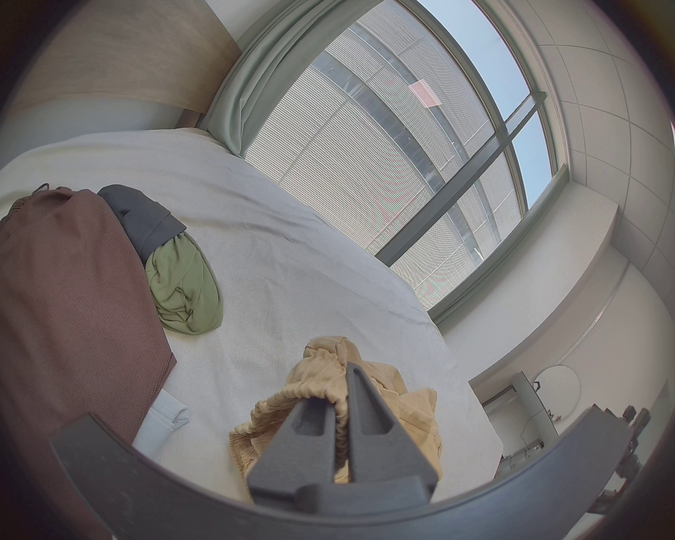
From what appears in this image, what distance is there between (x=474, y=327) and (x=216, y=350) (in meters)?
2.192

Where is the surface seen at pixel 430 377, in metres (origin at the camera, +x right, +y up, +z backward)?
(0.322, -0.370, -0.533)

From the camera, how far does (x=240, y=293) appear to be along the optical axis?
0.282 meters

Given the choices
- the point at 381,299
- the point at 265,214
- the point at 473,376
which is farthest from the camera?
the point at 473,376

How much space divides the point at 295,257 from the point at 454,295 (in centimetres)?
188.4

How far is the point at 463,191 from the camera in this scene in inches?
47.04

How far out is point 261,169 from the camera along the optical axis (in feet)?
3.222

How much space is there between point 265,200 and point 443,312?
2011 millimetres

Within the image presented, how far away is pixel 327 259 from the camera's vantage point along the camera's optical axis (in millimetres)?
659

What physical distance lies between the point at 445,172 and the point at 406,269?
0.901 meters

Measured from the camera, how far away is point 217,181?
18.02 inches

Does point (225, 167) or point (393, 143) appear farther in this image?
point (393, 143)

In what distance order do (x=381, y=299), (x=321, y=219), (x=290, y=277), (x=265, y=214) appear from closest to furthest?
(x=290, y=277)
(x=265, y=214)
(x=381, y=299)
(x=321, y=219)

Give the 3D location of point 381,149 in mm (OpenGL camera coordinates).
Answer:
(298, 808, -1063)

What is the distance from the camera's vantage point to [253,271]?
1.105 ft

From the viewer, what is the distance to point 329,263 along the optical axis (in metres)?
0.643

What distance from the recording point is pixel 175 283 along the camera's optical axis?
175mm

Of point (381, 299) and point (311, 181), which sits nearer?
point (381, 299)

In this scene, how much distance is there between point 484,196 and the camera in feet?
4.278

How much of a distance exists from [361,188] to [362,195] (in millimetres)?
60

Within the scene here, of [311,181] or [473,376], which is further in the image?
[473,376]

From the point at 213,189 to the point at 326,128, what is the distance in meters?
0.851

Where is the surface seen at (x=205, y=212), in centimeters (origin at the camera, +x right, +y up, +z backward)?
(-28.5, 12.7, -33.3)
